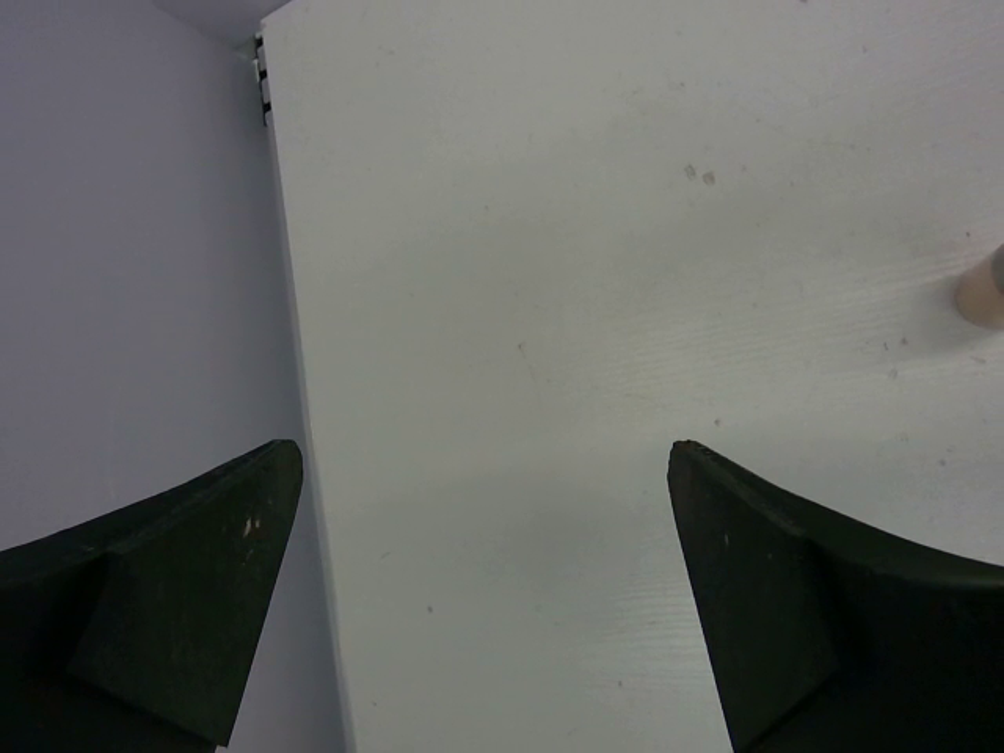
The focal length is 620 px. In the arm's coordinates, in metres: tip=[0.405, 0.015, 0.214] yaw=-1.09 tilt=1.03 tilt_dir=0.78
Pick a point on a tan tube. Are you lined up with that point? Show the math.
Tan tube: at (978, 297)
Where the gripper would land, going straight down: (670, 439)
Gap right in the picture ≈ 0.135 m
Gap up in the picture ≈ 0.059 m
Picture right, in the arm's axes = (cos(yaw), sin(yaw)) = (cos(-1.09), sin(-1.09)) = (0.462, -0.887)
Picture up, in the arm's axes = (-sin(yaw), cos(yaw)) = (0.887, 0.462)
Move = gap right · picture right + gap up · picture up = 0.135 · (0.462, -0.887) + 0.059 · (0.887, 0.462) = (0.115, -0.092) m
Target = tip + move = (0.405, 0.015) + (0.115, -0.092) = (0.520, -0.077) m
Distance to move = √(0.115² + (-0.092)²) = 0.147 m
Lined up (within 0.02 m)? 0.147 ≥ 0.02, so no
